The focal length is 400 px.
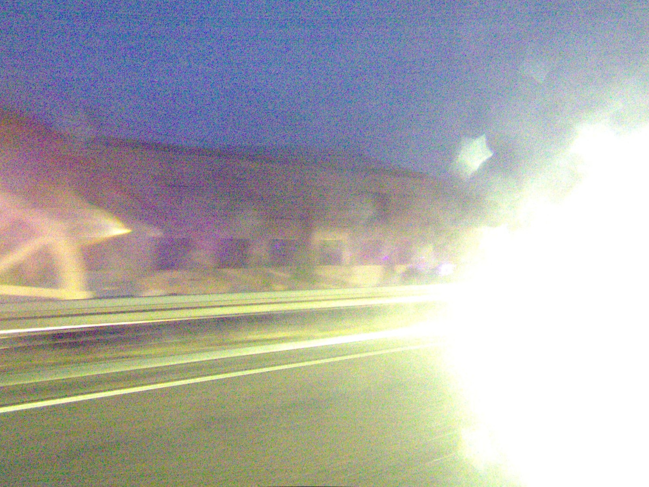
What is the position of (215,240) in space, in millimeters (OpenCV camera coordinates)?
(-9563, -242, 34791)

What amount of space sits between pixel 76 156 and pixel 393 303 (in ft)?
99.4

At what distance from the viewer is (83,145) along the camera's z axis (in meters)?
29.5

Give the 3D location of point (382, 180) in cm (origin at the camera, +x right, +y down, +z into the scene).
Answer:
(629, -656, 4341)

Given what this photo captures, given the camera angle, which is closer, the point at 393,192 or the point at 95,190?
the point at 95,190

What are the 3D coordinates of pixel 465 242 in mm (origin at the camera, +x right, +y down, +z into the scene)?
(17217, -128, 49289)

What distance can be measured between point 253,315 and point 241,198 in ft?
101

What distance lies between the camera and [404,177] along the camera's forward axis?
44858mm

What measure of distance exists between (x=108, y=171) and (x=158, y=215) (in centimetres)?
477

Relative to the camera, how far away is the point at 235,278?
117ft

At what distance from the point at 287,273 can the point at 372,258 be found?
988cm

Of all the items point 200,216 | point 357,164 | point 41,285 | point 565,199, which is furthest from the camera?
point 565,199

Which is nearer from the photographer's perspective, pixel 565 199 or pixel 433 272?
pixel 433 272

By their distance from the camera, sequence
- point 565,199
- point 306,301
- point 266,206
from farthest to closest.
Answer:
point 565,199 > point 266,206 > point 306,301

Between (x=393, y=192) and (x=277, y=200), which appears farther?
(x=393, y=192)

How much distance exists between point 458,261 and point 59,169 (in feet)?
127

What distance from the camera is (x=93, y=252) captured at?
3014cm

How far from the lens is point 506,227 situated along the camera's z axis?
53.8m

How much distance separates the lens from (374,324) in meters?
7.57

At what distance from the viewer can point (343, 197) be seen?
40.8 metres

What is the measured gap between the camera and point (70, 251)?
29341mm

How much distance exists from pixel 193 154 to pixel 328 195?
44.3 ft

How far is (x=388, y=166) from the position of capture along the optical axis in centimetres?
4447
